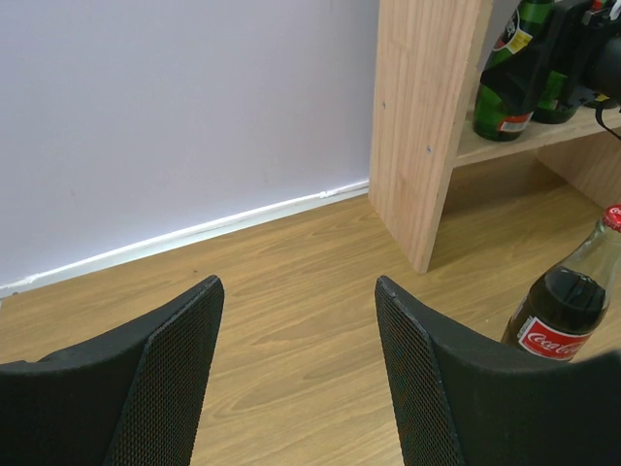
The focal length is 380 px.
(1) Compare the depth of the point at [178, 283] and the point at [442, 341]; which is closer to the camera? Tell me briefly.
Solution: That's the point at [442, 341].
(2) how much deeper in the frame is the point at [249, 178] than the point at [264, 70]
Tell me briefly.
Solution: It's 11.7 cm farther away.
(3) From the point at [264, 70], how far is the point at [249, 178]? Tell me briefly.
Solution: Looks like 18.9 cm.
(4) Looking at this photo, would you say the point at [576, 268] is nearer to the camera than the point at [397, 16]?
Solution: yep
(5) Camera-to-point at [300, 236] range? Tell me briefly.
Solution: Roughly 67.2 cm.
